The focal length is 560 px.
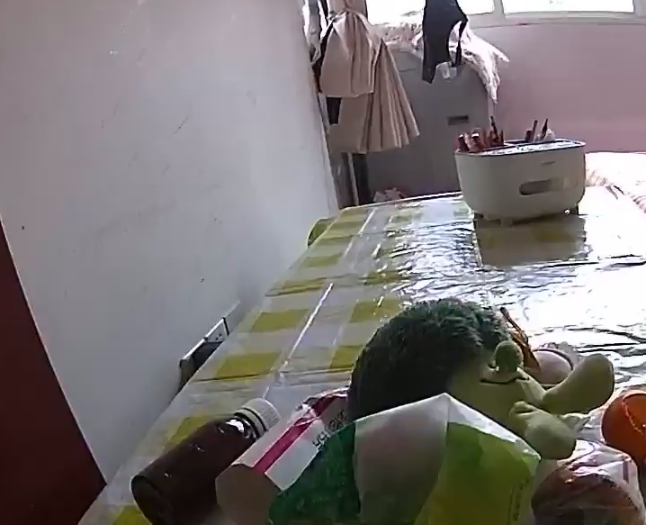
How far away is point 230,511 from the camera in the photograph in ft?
0.898

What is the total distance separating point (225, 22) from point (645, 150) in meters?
2.273

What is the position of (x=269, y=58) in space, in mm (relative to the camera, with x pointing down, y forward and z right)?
(-545, 1394, -150)

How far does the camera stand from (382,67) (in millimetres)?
1859

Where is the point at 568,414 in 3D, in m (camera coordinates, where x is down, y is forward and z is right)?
(0.064, 0.219, 0.108)

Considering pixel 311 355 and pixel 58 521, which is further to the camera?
pixel 311 355

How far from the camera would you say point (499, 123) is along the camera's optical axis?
2644 mm

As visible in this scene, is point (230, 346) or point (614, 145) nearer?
point (230, 346)

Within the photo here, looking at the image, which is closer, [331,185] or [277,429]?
[277,429]

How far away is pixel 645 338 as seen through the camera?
40.6 centimetres

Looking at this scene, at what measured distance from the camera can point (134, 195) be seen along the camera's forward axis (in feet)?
2.571

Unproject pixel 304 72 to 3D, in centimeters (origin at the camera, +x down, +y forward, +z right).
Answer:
(-60.9, 168.9, -7.1)

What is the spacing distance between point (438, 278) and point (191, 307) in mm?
443

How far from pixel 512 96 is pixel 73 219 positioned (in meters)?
2.426

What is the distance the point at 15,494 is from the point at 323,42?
1.742 m

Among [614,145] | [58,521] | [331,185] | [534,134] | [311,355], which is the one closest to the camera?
[58,521]

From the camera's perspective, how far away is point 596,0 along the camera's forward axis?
237.1cm

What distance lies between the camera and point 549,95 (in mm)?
2544

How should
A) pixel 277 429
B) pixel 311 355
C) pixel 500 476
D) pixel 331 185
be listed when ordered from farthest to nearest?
pixel 331 185
pixel 311 355
pixel 277 429
pixel 500 476

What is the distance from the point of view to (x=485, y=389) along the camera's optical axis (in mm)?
229

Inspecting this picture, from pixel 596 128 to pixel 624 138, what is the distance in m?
0.157

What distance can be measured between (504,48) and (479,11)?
0.231 meters

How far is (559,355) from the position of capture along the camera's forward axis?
1.089 ft
